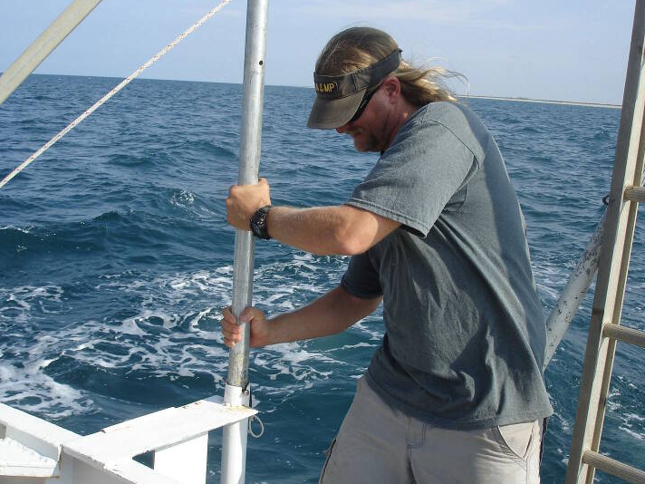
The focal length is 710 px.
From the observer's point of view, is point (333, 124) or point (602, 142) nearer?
point (333, 124)

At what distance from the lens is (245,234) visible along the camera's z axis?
1.77m

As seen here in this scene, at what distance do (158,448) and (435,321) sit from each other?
79 centimetres

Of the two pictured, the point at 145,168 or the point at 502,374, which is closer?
the point at 502,374

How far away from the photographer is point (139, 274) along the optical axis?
8.67 meters

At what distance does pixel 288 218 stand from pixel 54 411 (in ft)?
14.5

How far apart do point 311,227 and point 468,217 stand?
35 cm

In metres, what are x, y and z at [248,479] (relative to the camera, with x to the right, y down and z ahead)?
(-0.47, 1.50, 4.48)

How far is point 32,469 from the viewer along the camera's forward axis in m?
1.80

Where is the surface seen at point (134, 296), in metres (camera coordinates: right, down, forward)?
(-2.05, 0.60, 7.78)

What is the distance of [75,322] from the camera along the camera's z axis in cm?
696

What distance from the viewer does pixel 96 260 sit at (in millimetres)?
9137

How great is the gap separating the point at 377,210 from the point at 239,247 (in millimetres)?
500

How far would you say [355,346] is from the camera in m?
6.75

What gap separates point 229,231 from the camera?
10.9m

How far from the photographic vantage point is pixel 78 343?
21.3ft

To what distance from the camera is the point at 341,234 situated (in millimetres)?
1445

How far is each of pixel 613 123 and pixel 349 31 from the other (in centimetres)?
4978

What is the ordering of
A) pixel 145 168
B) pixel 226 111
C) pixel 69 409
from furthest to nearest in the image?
1. pixel 226 111
2. pixel 145 168
3. pixel 69 409

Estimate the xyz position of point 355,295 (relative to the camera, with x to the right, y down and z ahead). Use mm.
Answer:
(97, 155, 2074)

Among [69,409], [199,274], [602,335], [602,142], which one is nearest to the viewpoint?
[602,335]

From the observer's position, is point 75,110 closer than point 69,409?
No

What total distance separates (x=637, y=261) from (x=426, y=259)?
9261 millimetres
